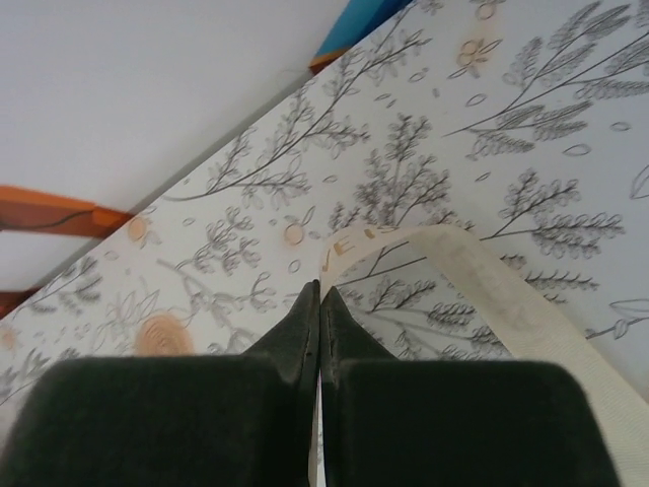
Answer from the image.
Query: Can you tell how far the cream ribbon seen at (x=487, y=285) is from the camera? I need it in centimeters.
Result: 14.0 centimeters.
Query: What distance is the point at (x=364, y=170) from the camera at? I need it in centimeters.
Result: 15.9 centimeters.
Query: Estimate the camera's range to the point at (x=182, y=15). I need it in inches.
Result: 4.9 inches.
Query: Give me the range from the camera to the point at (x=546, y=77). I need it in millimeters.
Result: 133 millimeters.
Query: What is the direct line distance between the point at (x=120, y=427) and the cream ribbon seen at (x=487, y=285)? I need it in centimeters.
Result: 13.1 centimeters.
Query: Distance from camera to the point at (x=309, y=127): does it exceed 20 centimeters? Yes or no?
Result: No.
